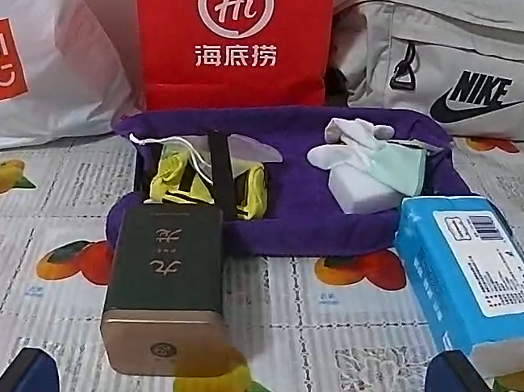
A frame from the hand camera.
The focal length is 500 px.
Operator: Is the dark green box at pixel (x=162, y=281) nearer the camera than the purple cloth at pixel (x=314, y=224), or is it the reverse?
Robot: the dark green box
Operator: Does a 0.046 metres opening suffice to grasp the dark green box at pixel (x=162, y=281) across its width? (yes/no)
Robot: no
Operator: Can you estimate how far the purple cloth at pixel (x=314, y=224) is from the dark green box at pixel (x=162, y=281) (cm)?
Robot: My estimate is 15.1 centimetres.
